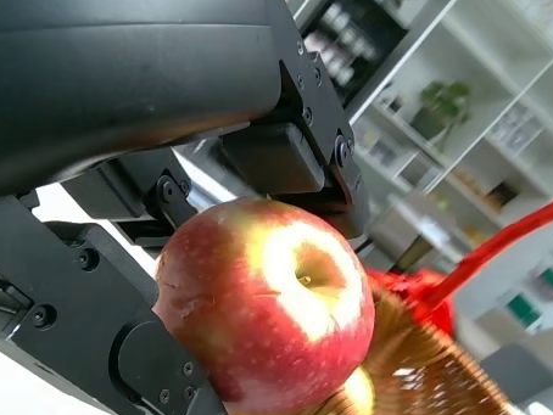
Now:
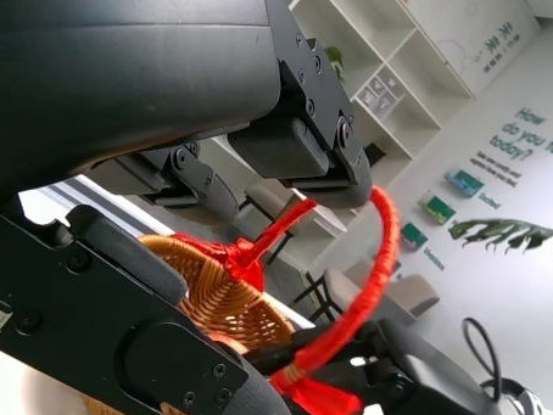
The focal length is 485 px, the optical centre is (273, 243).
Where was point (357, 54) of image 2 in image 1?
[487, 88]
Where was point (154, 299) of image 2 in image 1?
on the gripper
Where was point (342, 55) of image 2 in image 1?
[470, 90]
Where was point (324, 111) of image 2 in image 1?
moved
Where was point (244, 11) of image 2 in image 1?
moved
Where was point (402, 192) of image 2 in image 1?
[540, 235]
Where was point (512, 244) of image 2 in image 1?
out of view
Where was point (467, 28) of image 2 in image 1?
out of view
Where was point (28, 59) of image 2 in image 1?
on the gripper
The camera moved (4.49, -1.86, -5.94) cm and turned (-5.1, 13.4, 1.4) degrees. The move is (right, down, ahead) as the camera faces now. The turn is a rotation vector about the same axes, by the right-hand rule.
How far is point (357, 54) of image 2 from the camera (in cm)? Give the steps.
Match in image 1: (487, 88)
Lens distortion: small
Corrected for the turn = (487, 88) rotated by (5.1, -13.4, -1.4) degrees = (363, 48)
Shift in x = 363 - 357 = 6 px, too small to triangulate
Depth by eye ≈ 376.4 cm
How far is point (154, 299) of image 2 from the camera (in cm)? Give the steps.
Match in image 1: it moves with the camera, so can't triangulate
Depth by eye ≈ 9.7 cm
